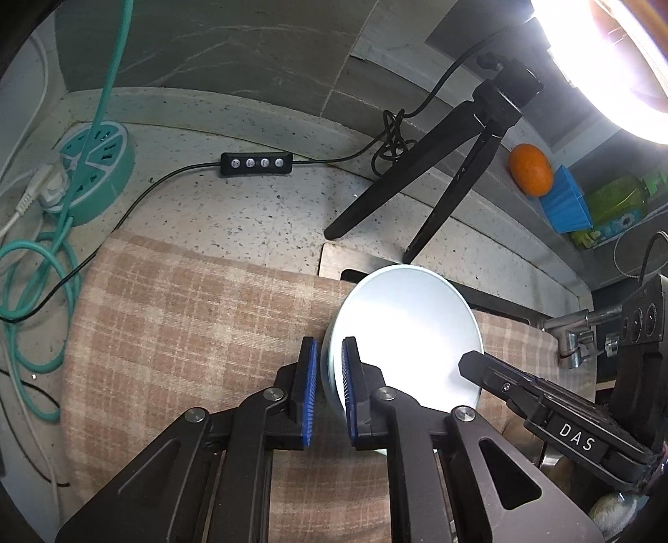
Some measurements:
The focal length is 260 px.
How far off is pixel (415, 364) from pixel (347, 101)?
A: 467 millimetres
B: 228 millimetres
C: 1953 millimetres
D: 954 millimetres
Answer: B
ok so pixel (520, 249) and pixel (320, 93), which one is further away from the camera in this shot
A: pixel (520, 249)
B: pixel (320, 93)
Answer: A
Which is nearer to us in this shot, pixel (312, 174) or pixel (279, 427)?
A: pixel (312, 174)
B: pixel (279, 427)
Answer: B
